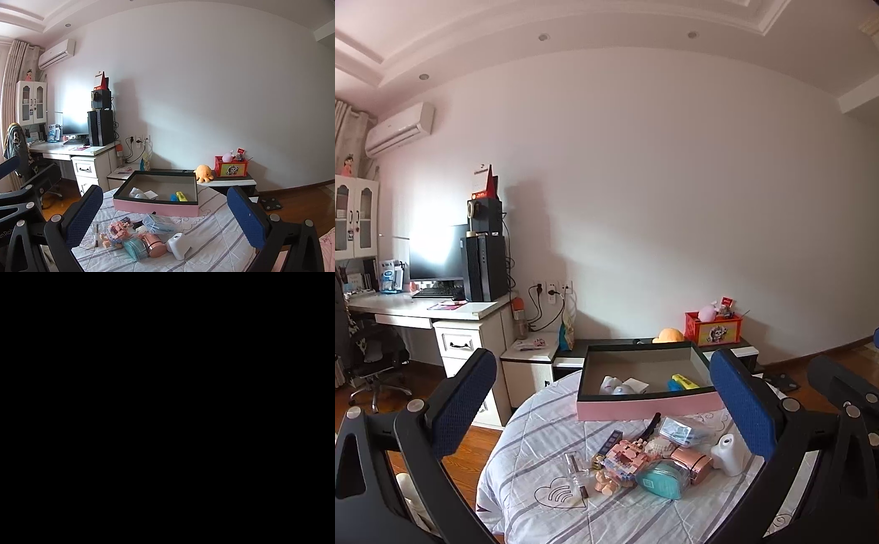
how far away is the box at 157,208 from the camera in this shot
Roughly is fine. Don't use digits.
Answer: forty-three centimetres
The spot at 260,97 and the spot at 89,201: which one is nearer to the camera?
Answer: the spot at 89,201
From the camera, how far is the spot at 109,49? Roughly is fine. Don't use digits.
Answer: one hundred sixty-two centimetres
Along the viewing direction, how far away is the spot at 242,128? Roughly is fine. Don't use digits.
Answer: one hundred fifty-two centimetres
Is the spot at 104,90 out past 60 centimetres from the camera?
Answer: yes
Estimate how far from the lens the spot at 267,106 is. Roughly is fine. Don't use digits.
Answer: one hundred forty-four centimetres
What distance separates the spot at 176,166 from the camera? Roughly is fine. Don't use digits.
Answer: one hundred sixty-seven centimetres
